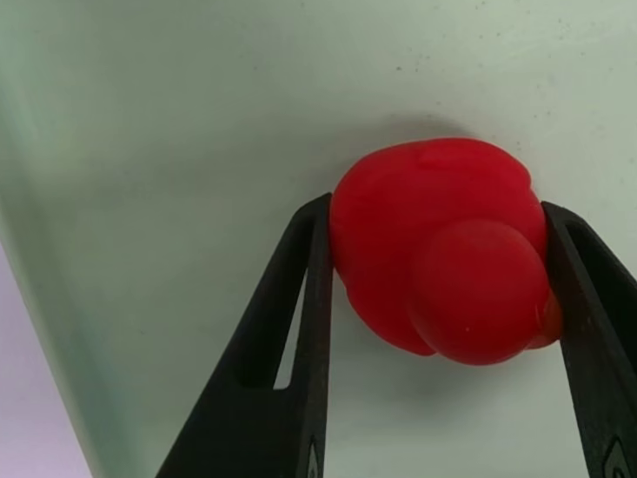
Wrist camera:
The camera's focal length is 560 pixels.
Tell me how far it is between the small red toy near <443, 249> and the green tray near <617, 49>. A rough figure will do. Tell me briefly. Straight line: 2 inches.
Am I right that the green tray near <617, 49> is closer to the camera than the spot at <127, 217>, or not? True or false? true
what is distance of the spot at <199, 1> to the camera
A rough figure will do. Answer in a sentence. Its depth is about 5 inches.
Can you tell if the spot at <247, 210> is closer to the camera than the spot at <274, 351>? True or false? false
What's the depth of the small red toy near <443, 249> in this frame? A rough figure will do. Answer in a sentence. I'd say 4 inches.
Find the depth of the spot at <503, 45>. A rough figure will do. Tell me briefly. Roughly 5 inches.
